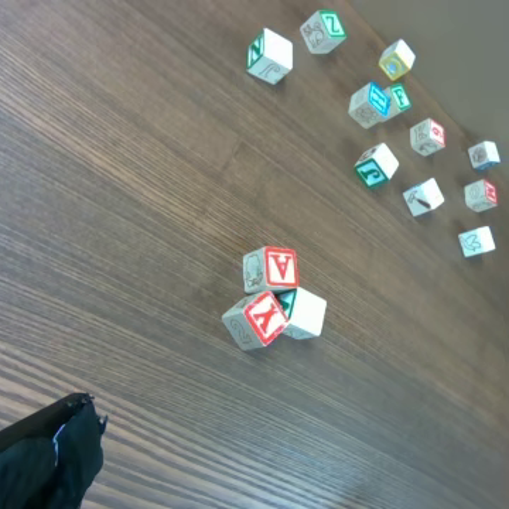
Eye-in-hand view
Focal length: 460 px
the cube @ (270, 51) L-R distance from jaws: left: 4.5 cm
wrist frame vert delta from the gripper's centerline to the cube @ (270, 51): up: 5.7 cm
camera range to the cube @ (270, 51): 39.1 cm
